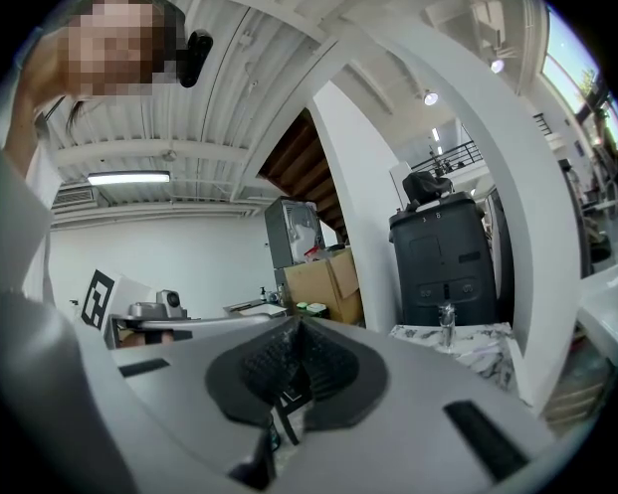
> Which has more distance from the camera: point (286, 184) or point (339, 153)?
point (286, 184)
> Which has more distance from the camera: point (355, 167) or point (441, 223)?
point (355, 167)
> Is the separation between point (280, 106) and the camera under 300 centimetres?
yes
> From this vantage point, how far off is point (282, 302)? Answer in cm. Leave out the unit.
123.2
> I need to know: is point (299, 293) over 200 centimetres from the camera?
no
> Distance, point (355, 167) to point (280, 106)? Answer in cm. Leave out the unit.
96.4
